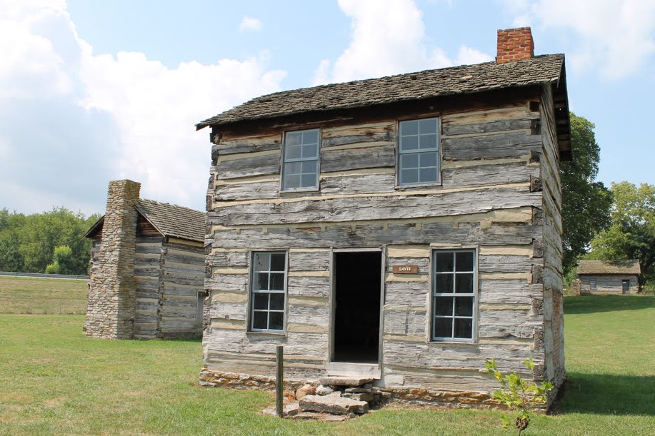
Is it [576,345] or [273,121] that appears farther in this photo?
[576,345]

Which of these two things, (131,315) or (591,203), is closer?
(131,315)

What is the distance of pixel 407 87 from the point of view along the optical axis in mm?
12182

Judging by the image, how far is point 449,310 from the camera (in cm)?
1052

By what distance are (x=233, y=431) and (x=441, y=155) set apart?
6200 mm

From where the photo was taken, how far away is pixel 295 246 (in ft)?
39.0

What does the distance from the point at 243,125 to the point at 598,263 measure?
5259 cm

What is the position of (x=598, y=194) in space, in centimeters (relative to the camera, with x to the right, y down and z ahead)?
(1903, -165, 3976)

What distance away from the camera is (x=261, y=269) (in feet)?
40.2

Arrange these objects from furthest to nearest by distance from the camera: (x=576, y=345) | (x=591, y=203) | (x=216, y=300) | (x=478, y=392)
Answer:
1. (x=591, y=203)
2. (x=576, y=345)
3. (x=216, y=300)
4. (x=478, y=392)

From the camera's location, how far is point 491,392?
9.92m

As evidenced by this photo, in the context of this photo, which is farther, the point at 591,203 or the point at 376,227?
the point at 591,203

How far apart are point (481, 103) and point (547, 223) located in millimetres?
2708

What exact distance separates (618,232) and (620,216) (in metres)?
2.71

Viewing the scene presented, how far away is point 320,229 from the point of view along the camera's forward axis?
1173 cm

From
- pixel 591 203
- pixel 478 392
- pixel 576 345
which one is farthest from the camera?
pixel 591 203

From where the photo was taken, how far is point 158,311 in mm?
24004

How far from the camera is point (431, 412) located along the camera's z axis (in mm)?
9934

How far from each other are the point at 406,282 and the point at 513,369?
244 centimetres

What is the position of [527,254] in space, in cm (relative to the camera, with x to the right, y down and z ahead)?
(353, 64, 1000)

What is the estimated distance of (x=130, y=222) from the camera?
24688mm

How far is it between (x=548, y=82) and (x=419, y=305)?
15.1ft

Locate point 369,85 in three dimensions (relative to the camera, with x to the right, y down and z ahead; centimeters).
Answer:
(98, -306, 1327)
